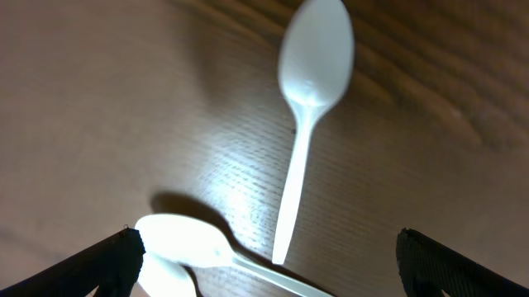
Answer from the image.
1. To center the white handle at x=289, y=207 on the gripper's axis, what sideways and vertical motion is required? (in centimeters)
Move the gripper 1.6 cm right and 4.0 cm down.
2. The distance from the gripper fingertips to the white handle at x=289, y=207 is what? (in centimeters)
About 8.4 cm from the white handle at x=289, y=207.
